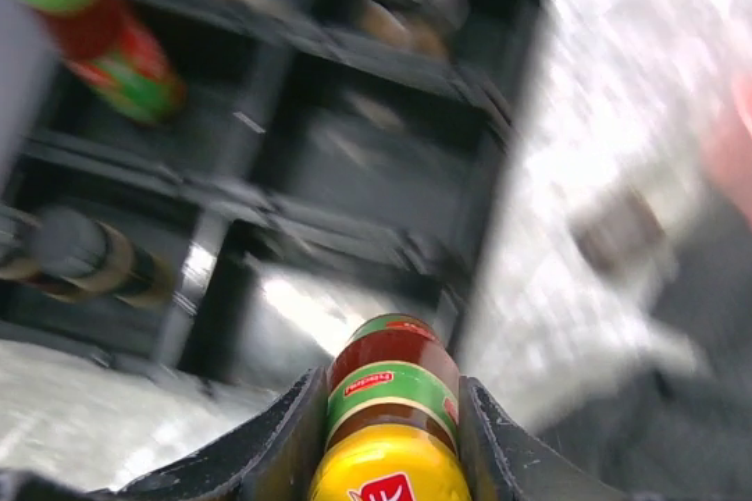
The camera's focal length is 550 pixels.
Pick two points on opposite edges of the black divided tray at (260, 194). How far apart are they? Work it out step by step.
Actual size: about 32.7 cm
Edges: (39, 113), (488, 216)
Size in the image = sqrt((488 - 39)^2 + (216 - 113)^2) = 461 px
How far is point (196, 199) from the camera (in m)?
0.337
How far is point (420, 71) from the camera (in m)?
0.360
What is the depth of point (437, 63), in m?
0.365
